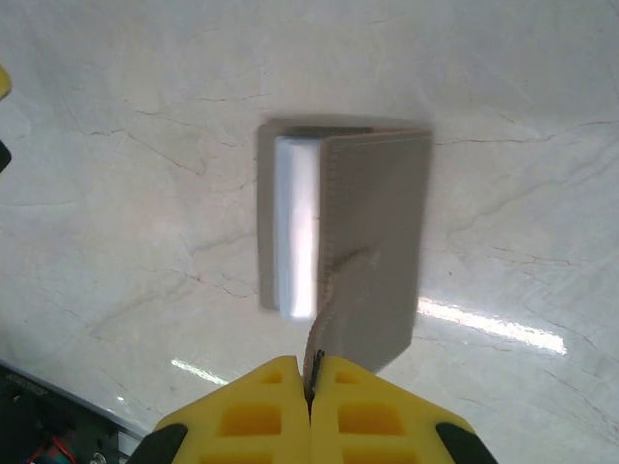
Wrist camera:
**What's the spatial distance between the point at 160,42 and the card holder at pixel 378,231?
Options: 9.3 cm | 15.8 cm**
15.8 cm

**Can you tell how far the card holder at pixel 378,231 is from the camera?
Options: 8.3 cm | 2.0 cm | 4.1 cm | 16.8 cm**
16.8 cm

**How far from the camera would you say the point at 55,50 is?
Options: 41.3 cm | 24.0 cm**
24.0 cm

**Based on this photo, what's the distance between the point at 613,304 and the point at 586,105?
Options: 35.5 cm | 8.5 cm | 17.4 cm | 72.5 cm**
8.5 cm

